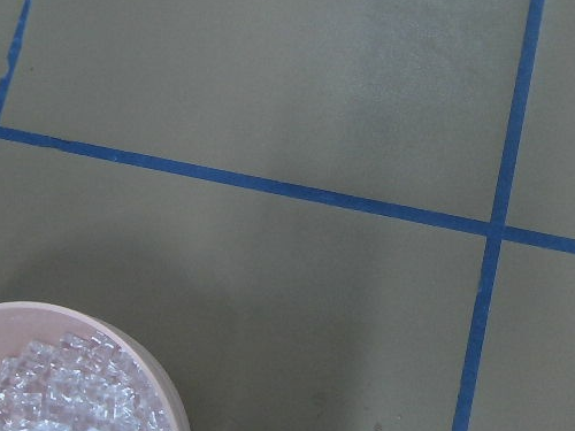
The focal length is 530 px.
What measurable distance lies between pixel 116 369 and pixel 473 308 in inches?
9.74

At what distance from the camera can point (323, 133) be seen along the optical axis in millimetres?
403

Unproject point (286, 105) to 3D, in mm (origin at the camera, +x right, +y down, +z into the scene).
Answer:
(0, -85, 410)

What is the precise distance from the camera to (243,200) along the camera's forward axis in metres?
0.403

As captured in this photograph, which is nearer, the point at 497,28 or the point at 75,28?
the point at 497,28

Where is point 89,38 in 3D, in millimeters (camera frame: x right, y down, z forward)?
(-164, -146, 439)

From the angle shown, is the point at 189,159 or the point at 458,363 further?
the point at 189,159

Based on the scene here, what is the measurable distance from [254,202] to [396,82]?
141mm

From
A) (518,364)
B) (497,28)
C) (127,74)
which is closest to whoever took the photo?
(518,364)

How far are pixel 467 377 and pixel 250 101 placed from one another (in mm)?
256

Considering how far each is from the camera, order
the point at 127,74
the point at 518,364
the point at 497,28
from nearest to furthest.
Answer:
the point at 518,364
the point at 497,28
the point at 127,74

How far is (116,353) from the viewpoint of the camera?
1.181 feet

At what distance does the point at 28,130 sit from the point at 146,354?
0.224 meters

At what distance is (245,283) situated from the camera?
0.393 m

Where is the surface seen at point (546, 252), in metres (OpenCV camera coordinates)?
(0.181, 0.026, 0.370)

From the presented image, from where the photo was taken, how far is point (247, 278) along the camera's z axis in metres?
0.394

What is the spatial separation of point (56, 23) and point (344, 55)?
0.242 meters

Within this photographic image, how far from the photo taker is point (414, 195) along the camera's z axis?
1.270 feet

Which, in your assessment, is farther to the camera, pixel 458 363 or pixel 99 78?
pixel 99 78

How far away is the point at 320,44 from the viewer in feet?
1.358

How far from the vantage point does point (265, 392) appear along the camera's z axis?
38.0cm

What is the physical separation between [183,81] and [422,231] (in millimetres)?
220

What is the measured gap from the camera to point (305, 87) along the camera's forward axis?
0.410 metres
